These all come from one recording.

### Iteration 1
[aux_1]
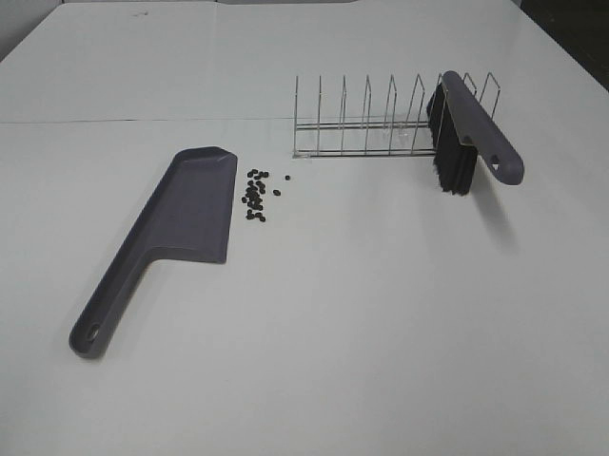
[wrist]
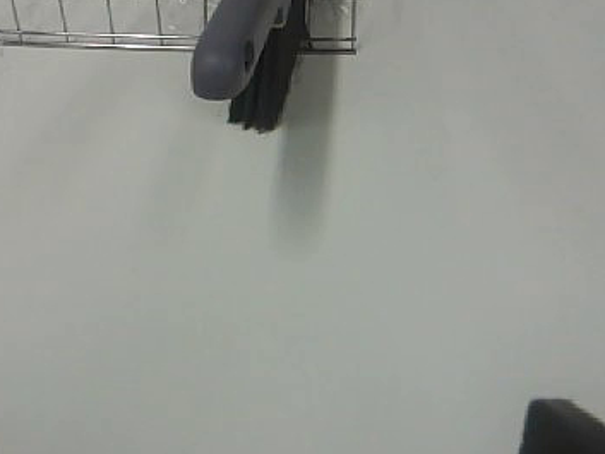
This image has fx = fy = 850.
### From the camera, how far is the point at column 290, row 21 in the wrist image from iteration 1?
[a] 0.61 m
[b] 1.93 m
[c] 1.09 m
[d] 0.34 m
[a] 0.61 m


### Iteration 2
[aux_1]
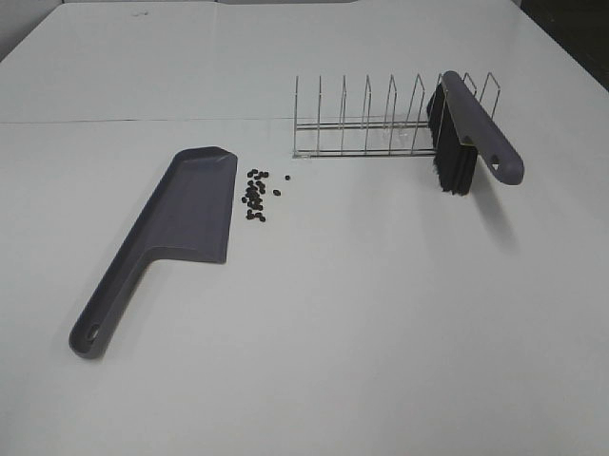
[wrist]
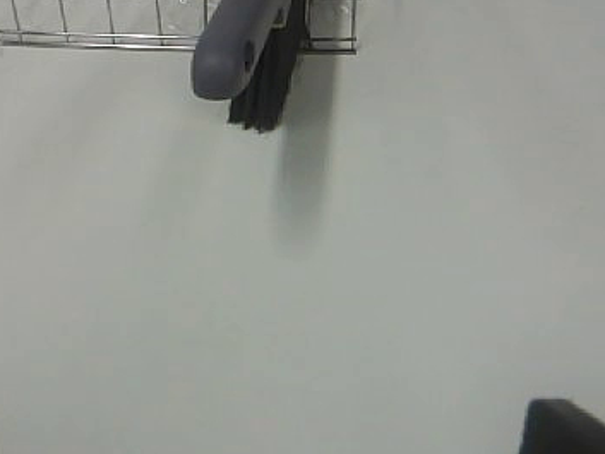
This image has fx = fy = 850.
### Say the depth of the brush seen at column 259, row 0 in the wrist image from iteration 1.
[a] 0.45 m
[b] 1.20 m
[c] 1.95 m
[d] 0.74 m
[a] 0.45 m

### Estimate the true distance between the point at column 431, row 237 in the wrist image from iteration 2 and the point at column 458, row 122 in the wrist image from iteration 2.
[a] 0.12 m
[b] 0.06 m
[a] 0.12 m

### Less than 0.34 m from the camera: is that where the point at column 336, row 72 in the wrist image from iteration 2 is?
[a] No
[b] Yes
[a] No

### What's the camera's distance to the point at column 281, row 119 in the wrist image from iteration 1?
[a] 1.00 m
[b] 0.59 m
[b] 0.59 m

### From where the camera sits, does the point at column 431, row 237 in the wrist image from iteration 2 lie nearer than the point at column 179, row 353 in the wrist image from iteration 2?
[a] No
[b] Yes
[a] No

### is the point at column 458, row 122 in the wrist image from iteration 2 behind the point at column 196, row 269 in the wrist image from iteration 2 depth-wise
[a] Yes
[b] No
[a] Yes

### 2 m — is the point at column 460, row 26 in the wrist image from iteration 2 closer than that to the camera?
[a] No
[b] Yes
[b] Yes

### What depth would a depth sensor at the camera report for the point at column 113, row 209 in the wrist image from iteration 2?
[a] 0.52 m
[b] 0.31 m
[a] 0.52 m

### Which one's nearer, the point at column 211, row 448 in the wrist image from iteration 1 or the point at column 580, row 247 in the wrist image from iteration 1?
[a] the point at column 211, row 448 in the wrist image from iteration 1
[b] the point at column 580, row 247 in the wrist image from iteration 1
[a] the point at column 211, row 448 in the wrist image from iteration 1

